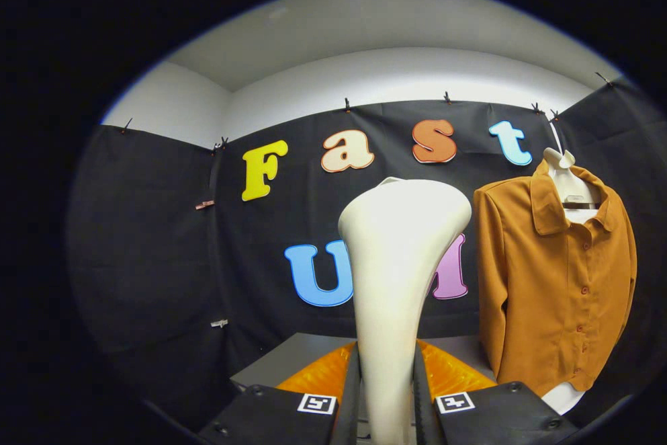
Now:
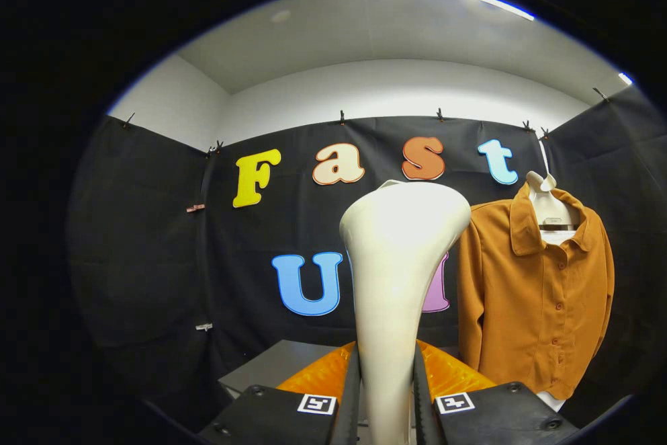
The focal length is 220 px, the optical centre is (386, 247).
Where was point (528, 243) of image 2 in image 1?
[551, 221]
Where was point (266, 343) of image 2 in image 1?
[281, 337]
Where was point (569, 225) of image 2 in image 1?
[590, 204]
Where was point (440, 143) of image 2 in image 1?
[450, 125]
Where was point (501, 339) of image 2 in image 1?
[525, 327]
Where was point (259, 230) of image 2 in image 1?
[270, 223]
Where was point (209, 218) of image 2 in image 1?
[219, 214]
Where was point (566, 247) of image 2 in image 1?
[590, 226]
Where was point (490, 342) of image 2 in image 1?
[514, 330]
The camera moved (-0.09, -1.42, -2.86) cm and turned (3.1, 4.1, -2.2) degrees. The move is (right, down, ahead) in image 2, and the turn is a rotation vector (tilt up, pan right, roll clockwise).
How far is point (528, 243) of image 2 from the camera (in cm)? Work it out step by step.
Same point in image 1: (551, 221)
Lens distortion: too large to triangulate
Estimated depth: about 35.0 cm
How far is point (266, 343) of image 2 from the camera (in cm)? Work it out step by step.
Same point in image 1: (281, 337)
Lens distortion: too large to triangulate
Estimated depth: about 89.4 cm
